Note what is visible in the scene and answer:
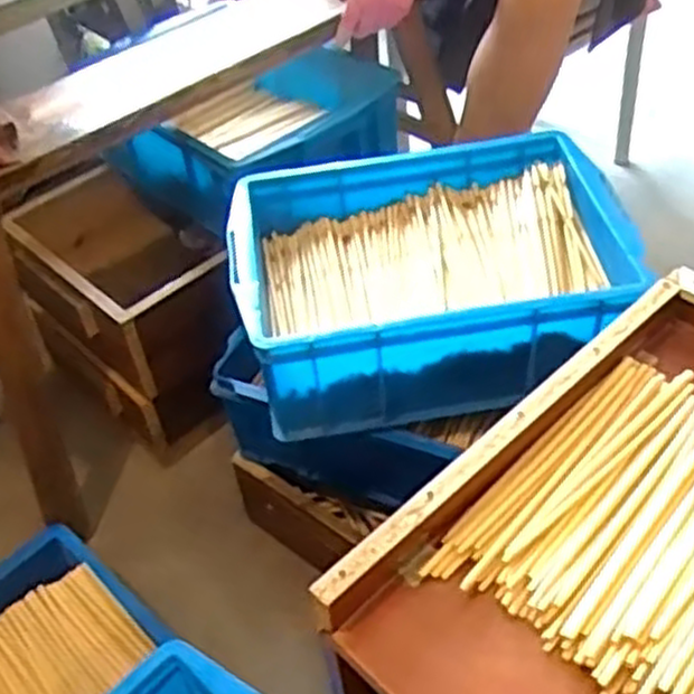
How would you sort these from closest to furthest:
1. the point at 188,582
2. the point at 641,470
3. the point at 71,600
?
the point at 641,470 < the point at 71,600 < the point at 188,582

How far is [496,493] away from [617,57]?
1340mm

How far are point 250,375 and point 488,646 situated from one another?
59.3cm

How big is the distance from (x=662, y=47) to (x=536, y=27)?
1.23 meters

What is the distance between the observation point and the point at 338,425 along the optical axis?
92.4cm

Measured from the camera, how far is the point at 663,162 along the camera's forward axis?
1.82 m

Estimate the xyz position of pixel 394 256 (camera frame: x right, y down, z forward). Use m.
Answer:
(0.055, -0.104, 1.000)

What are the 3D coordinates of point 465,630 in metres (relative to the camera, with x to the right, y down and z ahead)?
(0.074, 0.178, 0.545)

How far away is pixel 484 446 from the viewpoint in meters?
0.60

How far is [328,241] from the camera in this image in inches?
41.03

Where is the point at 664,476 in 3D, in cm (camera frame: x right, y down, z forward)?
(21.7, 8.8, 59.0)

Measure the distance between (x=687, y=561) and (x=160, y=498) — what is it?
88.0 centimetres

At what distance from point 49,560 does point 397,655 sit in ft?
2.07

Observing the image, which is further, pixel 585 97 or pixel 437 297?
pixel 585 97

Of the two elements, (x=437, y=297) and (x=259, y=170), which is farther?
(x=259, y=170)

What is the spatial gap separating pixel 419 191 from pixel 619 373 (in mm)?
470

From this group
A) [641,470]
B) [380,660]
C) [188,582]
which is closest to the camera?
[380,660]

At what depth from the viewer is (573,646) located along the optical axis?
0.52m

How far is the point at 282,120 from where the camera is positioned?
4.721 ft

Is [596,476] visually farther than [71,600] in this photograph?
No

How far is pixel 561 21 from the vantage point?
1.15m

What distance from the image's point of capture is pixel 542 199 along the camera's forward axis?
1.01 m

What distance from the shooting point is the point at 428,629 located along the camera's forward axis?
0.55m
